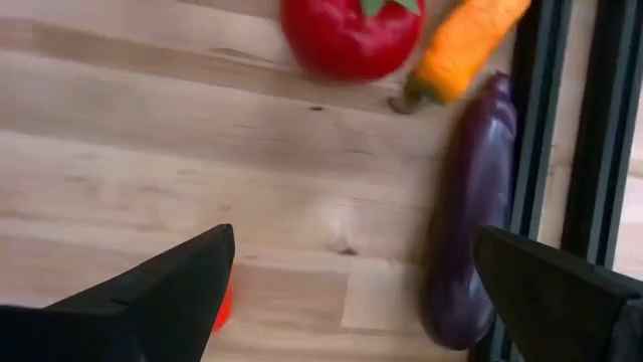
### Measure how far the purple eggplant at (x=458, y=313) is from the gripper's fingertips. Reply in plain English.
The straight-line distance between the gripper tips and the purple eggplant is 109 mm.

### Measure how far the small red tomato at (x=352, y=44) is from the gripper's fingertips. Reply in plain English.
The straight-line distance between the gripper tips and the small red tomato at (x=352, y=44) is 89 mm.

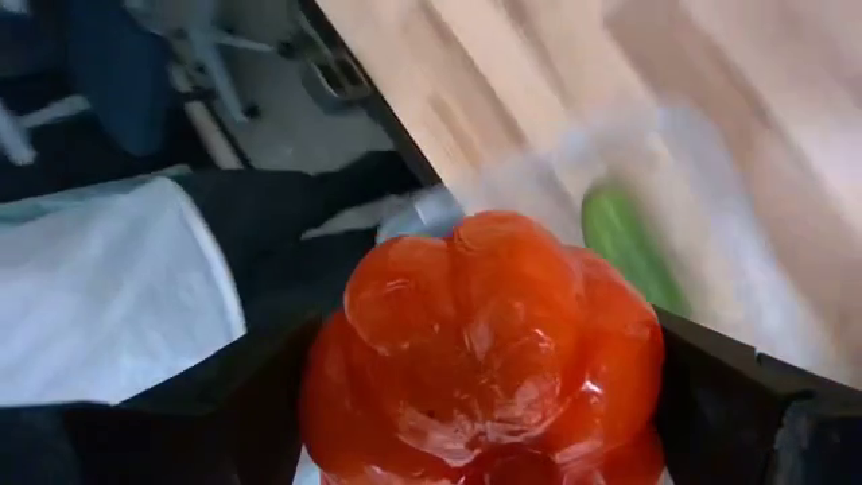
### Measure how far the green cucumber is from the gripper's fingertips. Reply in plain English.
The straight-line distance between the gripper tips and the green cucumber is 238 mm.

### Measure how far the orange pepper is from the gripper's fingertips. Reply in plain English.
The straight-line distance between the gripper tips and the orange pepper is 37 mm.

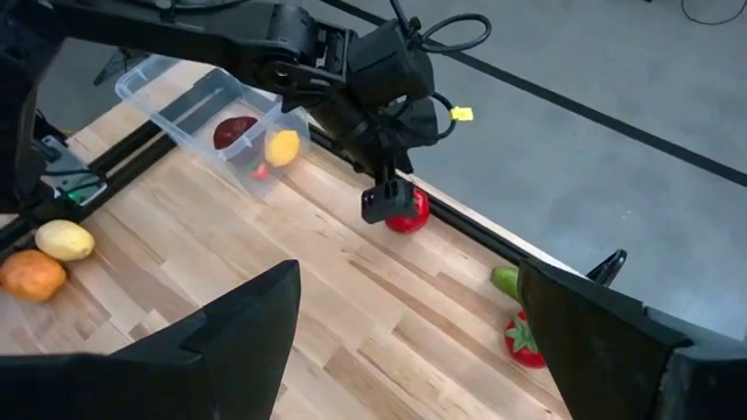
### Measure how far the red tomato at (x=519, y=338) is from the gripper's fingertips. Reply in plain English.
The straight-line distance between the gripper tips and the red tomato at (x=519, y=338) is 393 mm.

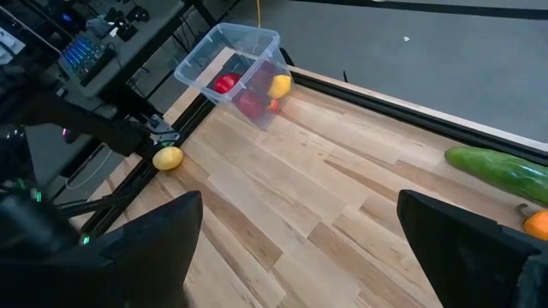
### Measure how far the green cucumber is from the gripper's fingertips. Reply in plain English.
The straight-line distance between the gripper tips and the green cucumber is 387 mm.

